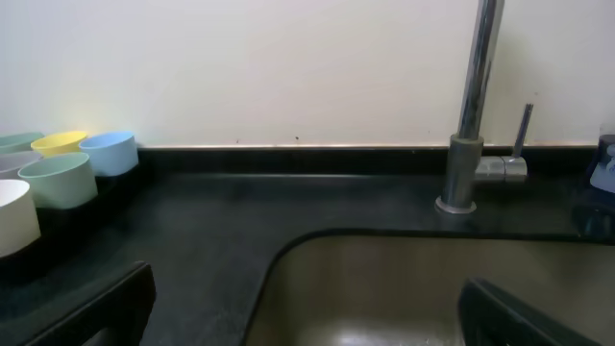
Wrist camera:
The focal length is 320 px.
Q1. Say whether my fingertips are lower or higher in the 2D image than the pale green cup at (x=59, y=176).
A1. lower

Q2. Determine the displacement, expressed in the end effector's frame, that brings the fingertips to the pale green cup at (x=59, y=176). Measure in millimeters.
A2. left: 306, down: 106 and forward: 255

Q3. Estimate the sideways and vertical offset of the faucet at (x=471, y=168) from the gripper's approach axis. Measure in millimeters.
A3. right: 195 and down: 98

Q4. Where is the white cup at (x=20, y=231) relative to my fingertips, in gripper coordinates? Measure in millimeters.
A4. left: 310, down: 137 and forward: 188

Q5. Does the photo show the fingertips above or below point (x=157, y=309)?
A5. above

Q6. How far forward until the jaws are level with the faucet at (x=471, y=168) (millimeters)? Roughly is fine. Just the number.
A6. 269

